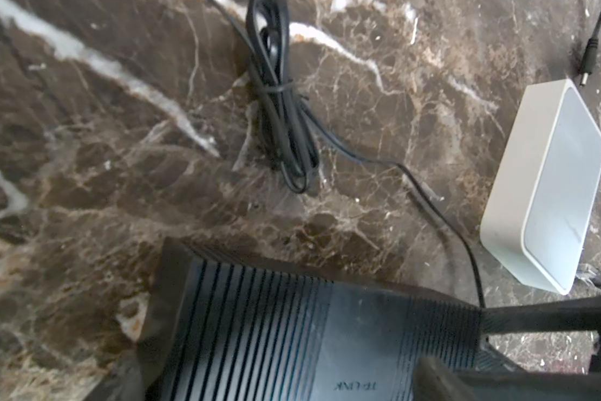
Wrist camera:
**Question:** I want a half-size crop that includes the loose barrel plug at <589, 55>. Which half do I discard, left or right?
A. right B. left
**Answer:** B

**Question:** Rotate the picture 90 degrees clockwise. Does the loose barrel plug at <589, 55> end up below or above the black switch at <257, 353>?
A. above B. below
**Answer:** B

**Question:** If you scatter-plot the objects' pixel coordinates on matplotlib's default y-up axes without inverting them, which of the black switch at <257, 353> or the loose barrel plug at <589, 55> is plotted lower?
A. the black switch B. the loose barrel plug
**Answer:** B

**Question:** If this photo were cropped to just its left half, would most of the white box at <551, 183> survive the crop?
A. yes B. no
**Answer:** B

